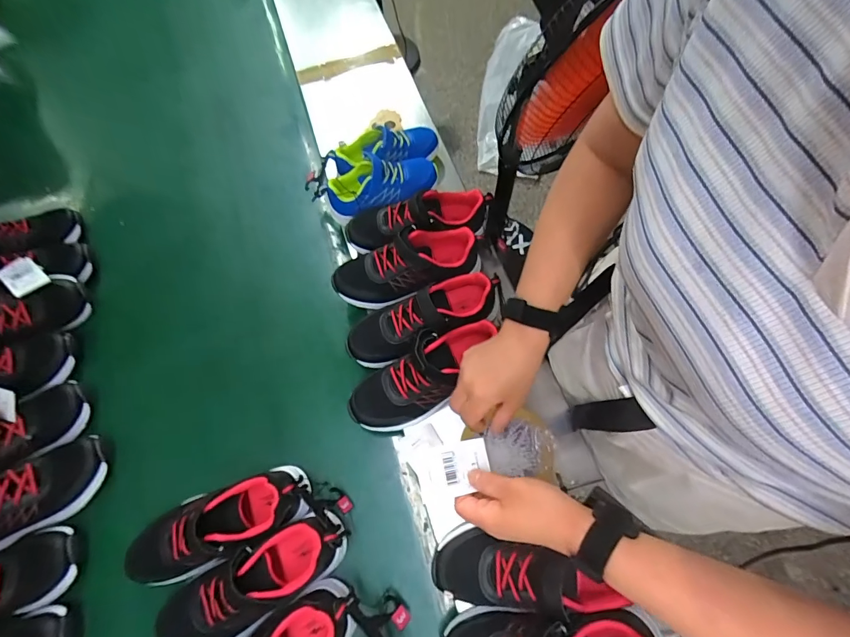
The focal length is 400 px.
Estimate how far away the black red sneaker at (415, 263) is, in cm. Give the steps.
Edge pixels: (334, 291), (476, 236)
Physical size across the line of sight ≈ 24.0 cm
Size in the image = √((476 − 334)² + (291 − 236)²) = 152 px
Depth = focal length × physical size / size in the image = 400 × 24.0 / 152 = 63.2 cm
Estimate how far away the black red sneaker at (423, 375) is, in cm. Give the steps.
Edge pixels: (361, 426), (492, 321)
Physical size across the line of sight ≈ 23.1 cm
Size in the image = √((492 − 361)² + (426 − 321)²) = 168 px
Depth = focal length × physical size / size in the image = 400 × 23.1 / 168 = 55.0 cm
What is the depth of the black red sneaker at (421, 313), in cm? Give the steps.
Edge pixels: (347, 350), (498, 286)
Physical size across the line of sight ≈ 24.2 cm
Size in the image = √((498 − 347)² + (350 − 286)²) = 164 px
Depth = focal length × physical size / size in the image = 400 × 24.2 / 164 = 59.0 cm
